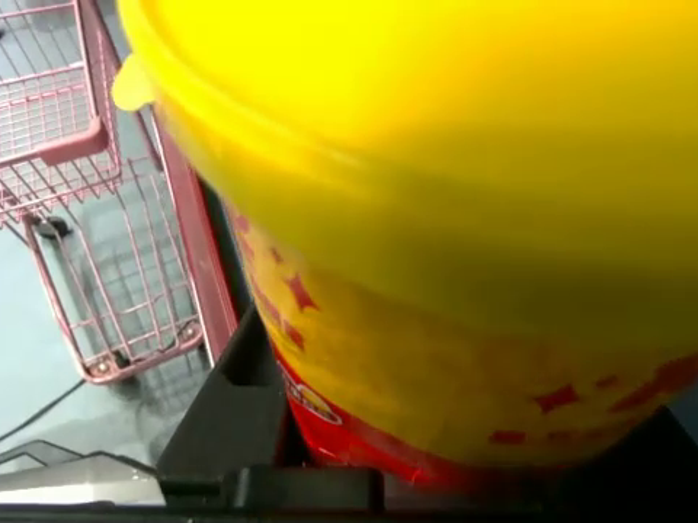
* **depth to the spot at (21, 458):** 109.8 centimetres
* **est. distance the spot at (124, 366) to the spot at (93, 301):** 22.8 centimetres
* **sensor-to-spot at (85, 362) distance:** 115.0 centimetres
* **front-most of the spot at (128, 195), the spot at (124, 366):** the spot at (124, 366)
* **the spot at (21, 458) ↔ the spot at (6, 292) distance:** 45.6 centimetres
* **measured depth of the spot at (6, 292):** 131.5 centimetres
